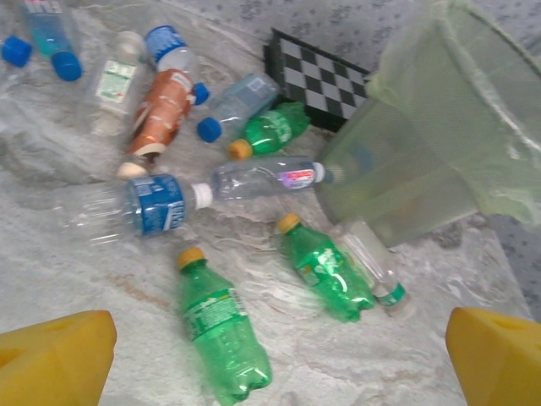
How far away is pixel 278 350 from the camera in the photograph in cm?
39.4

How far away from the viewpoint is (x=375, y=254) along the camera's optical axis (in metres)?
0.460

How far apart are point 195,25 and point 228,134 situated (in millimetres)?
264

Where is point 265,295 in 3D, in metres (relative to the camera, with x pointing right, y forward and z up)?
(-0.011, 0.420, -0.117)

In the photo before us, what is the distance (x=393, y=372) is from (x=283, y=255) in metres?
0.224

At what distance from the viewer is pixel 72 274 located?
12.98 inches

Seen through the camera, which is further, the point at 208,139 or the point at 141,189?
the point at 208,139

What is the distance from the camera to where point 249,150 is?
0.463 m

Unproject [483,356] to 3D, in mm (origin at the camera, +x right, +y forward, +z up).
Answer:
(49, 78, -36)

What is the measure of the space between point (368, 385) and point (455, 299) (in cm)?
26.5

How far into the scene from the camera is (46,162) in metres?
0.367

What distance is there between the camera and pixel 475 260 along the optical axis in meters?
0.676

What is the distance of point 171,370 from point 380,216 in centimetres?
32.9

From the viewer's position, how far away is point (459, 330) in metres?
0.087

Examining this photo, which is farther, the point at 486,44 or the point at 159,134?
the point at 486,44

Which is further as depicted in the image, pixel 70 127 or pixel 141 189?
pixel 70 127

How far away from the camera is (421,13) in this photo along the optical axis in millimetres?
379
